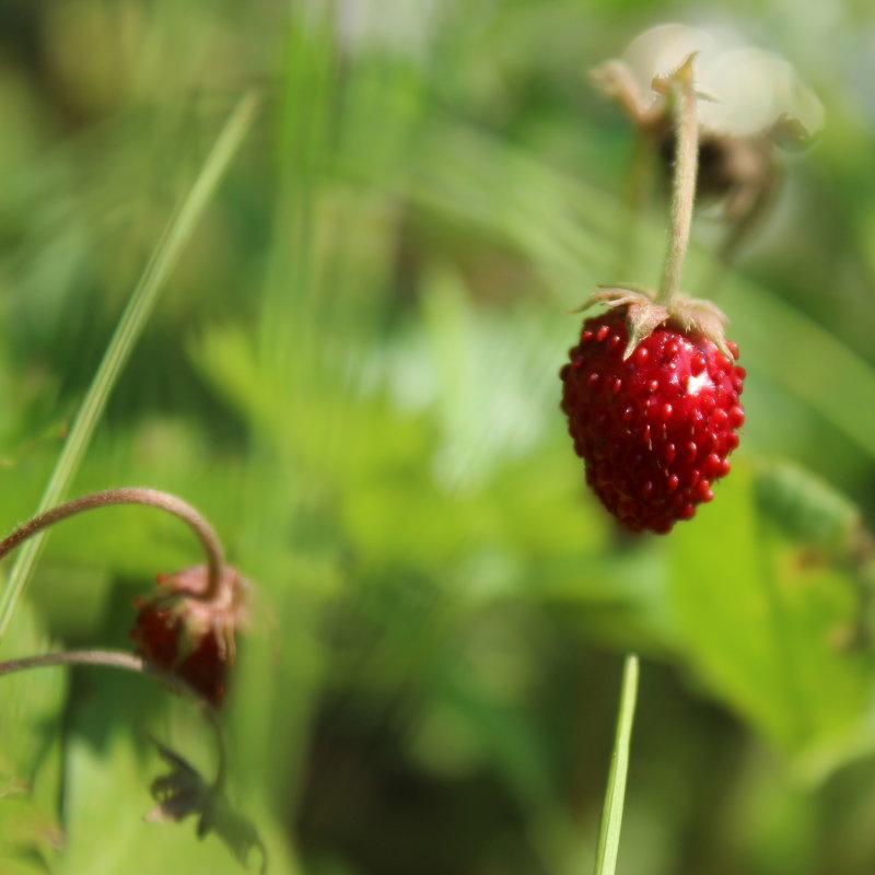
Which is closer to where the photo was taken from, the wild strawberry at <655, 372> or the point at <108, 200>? wild strawberry at <655, 372>
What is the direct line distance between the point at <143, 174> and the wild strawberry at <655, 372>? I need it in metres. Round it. 0.03
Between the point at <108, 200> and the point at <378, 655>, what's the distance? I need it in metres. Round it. 0.02
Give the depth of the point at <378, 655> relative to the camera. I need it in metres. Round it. 0.08
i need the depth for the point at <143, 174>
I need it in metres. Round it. 0.08
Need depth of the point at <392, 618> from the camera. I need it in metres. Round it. 0.07
